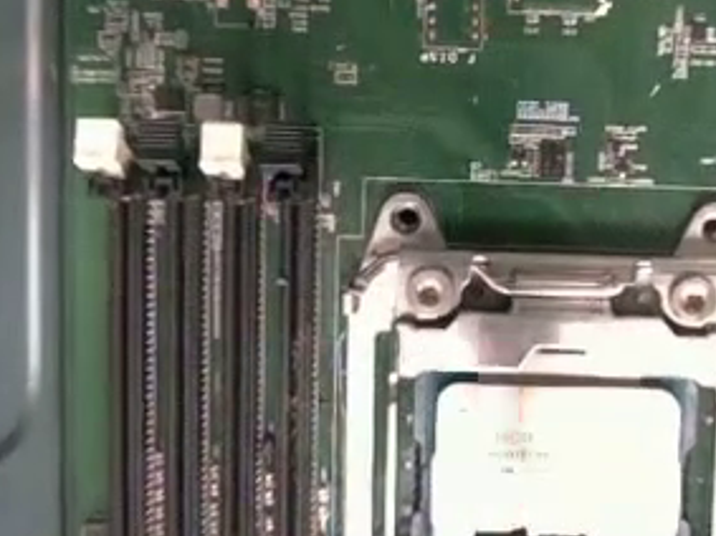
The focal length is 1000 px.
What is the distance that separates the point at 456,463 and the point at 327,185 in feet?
0.181

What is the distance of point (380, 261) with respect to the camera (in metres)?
0.181

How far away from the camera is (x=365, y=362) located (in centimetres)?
18.6

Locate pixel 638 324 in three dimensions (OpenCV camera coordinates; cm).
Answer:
(5.0, 1.0, 17.4)

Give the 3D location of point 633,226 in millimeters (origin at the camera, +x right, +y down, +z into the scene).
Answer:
(50, -8, 178)

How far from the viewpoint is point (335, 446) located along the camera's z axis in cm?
19.0

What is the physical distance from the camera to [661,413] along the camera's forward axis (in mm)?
175

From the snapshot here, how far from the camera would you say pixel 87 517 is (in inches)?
7.85

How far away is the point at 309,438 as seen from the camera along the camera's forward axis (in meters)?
0.190

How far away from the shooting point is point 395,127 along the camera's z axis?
181 mm

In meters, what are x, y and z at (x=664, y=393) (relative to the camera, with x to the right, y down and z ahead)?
(0.054, 0.022, 0.174)

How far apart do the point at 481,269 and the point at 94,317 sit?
72mm

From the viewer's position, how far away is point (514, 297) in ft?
0.580

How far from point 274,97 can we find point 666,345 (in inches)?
3.28

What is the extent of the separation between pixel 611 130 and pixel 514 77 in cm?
2.0

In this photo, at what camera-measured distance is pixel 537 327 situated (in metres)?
0.177

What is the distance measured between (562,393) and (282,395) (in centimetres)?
5.2

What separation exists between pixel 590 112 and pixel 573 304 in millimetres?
35
